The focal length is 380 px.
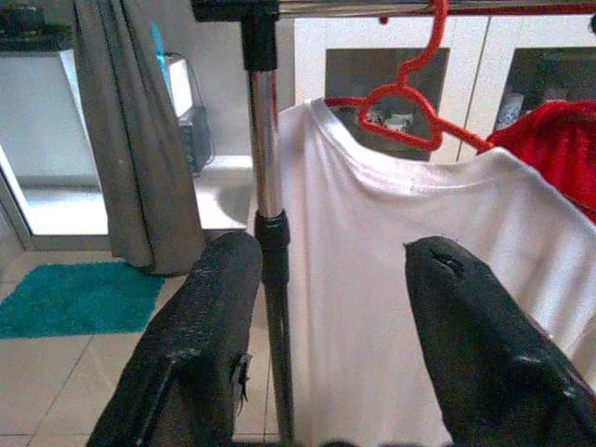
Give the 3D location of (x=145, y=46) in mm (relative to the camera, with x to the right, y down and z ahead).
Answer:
(-409, -475, 1000)

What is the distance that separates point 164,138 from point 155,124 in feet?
0.161

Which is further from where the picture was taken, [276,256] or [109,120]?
[109,120]

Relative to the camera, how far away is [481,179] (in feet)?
0.884

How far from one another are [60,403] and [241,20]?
1056mm

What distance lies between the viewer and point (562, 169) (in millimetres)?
403

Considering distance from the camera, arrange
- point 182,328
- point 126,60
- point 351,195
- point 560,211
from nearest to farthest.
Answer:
point 182,328
point 560,211
point 351,195
point 126,60

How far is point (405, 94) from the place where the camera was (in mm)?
291

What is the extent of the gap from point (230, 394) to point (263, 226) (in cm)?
28.5

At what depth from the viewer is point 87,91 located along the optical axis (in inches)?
40.97

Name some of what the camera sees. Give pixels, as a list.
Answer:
- shirt (358, 270)
- hanger (399, 93)

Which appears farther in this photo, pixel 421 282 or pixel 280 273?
pixel 280 273

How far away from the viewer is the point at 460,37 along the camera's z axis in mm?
739

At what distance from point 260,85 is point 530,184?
0.203m

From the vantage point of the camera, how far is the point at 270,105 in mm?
299

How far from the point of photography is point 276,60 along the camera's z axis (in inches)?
11.29

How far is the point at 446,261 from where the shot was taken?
0.082 meters

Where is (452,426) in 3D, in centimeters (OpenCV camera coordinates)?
(3.0, 4.0, 7.4)
